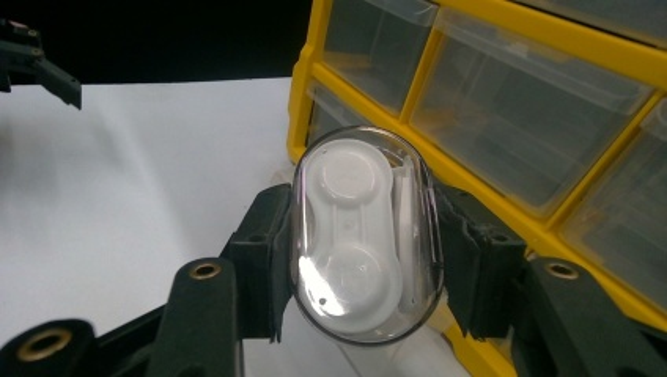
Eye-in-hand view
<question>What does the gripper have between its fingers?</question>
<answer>A clear case with white pieces inside</answer>
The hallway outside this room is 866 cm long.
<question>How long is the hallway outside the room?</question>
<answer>The hallway is 866 cm long.</answer>
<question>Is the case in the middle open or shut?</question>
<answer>Shut</answer>
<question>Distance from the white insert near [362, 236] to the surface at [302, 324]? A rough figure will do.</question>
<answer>188 millimetres</answer>
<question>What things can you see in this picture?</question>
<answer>A clear rounded case with white pieces inside, dark gripper fingers, a white surface, and a yellow-framed unit with translucent drawers.</answer>
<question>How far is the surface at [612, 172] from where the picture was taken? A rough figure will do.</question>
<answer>158 millimetres</answer>
